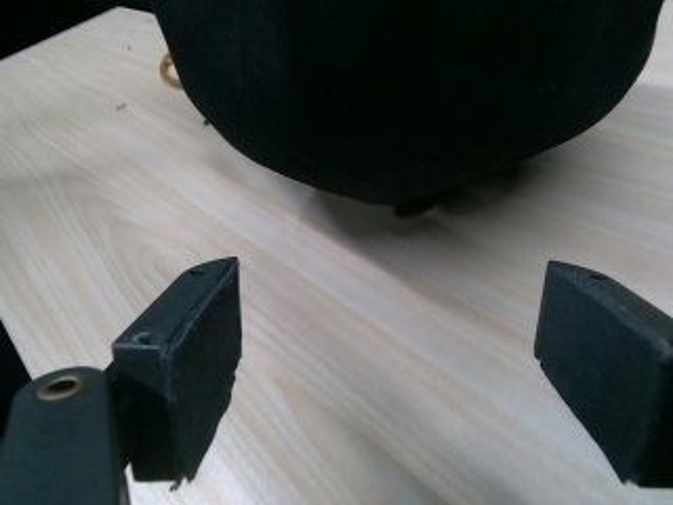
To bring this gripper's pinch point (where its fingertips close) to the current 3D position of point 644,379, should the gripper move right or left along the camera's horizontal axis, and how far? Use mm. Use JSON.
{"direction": "right", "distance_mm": 36}

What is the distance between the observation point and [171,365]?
0.07 meters

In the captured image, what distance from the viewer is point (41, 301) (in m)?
0.23

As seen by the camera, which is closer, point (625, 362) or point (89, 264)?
point (625, 362)

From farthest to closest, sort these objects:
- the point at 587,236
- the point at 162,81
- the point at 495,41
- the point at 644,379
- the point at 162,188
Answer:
the point at 162,81 > the point at 162,188 > the point at 587,236 > the point at 495,41 > the point at 644,379

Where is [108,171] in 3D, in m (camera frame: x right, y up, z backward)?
(-0.149, 0.053, -0.301)

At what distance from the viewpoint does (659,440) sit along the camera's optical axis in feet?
0.22

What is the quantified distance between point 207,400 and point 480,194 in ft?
0.54

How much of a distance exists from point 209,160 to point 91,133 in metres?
0.13

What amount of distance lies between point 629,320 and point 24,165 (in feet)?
1.28

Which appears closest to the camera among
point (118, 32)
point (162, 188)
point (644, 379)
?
point (644, 379)

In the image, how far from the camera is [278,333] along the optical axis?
179 millimetres

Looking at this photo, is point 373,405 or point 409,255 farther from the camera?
point 409,255

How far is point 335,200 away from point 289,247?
35mm

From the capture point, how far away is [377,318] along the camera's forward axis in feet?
0.57

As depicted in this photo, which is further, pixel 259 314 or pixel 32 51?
pixel 32 51

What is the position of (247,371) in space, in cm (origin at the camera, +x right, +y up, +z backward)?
(-3.3, -4.4, -17.1)

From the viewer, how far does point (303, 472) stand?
0.14m

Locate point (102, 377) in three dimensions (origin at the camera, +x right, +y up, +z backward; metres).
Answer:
(-0.032, -0.017, -0.063)

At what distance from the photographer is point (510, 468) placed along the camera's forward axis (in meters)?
0.13

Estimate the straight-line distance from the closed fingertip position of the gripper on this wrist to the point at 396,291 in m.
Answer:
0.07

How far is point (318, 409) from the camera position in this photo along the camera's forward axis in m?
0.15

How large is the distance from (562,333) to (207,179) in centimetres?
22.1

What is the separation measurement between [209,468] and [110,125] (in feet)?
0.96

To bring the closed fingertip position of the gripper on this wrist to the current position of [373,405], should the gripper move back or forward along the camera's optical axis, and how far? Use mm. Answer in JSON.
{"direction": "forward", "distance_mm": 38}

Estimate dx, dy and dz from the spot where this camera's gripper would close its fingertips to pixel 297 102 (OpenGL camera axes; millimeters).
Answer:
(-21, 47, -12)

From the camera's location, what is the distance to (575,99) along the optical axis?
147mm
